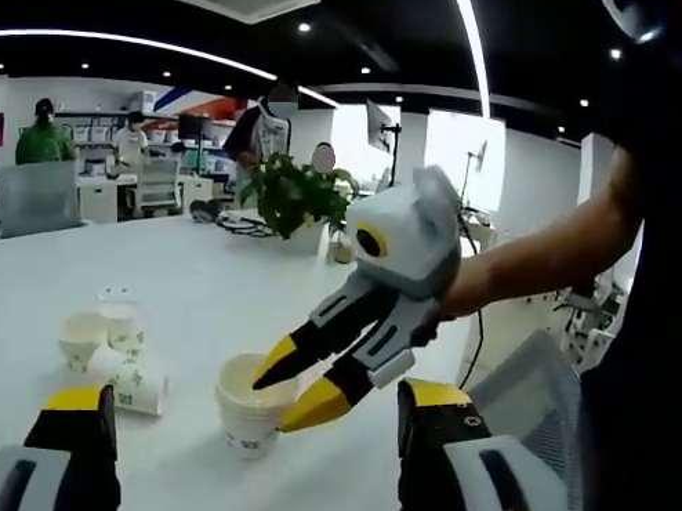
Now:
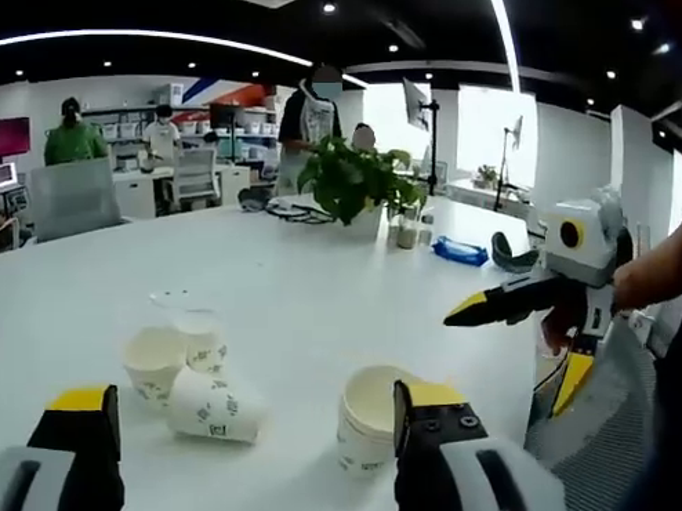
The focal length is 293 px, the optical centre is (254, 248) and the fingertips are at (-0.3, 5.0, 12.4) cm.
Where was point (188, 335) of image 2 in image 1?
[109, 319]
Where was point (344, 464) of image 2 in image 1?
[228, 441]
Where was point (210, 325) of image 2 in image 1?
[130, 312]
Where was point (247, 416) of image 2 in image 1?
[149, 388]
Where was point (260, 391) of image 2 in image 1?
[171, 375]
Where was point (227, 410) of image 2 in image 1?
[132, 382]
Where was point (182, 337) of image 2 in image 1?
[104, 321]
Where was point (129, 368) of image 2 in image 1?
[60, 343]
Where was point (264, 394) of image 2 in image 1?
[175, 378]
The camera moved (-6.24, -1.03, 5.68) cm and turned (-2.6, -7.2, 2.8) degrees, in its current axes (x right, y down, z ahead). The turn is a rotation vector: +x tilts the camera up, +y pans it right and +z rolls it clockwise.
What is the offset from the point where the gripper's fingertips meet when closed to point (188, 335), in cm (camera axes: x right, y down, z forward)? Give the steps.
Match in image 1: (109, 319)
Lens distortion: too large to triangulate
Depth by eye ≈ 29.3 cm
Right of the camera ≈ -6.9 cm
Down from the camera ≈ 9.1 cm
From the fingertips = (right, down, depth) - fingertips = (-6.9, 9.1, 29.3) - (-0.3, 5.0, 12.4) = (-6.6, 4.1, 16.9) cm
Would the fingertips close on that exact spot? no
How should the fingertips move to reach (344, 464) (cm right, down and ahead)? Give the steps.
Match in image 1: (228, 441)
Lens distortion: too large to triangulate
Depth by eye ≈ 19.4 cm
Right of the camera ≈ 7.9 cm
Down from the camera ≈ 18.8 cm
From the fingertips = (right, down, depth) - fingertips = (7.9, 18.8, 19.4) - (-0.3, 5.0, 12.4) = (8.2, 13.8, 7.0) cm
Would the fingertips close on that exact spot? no
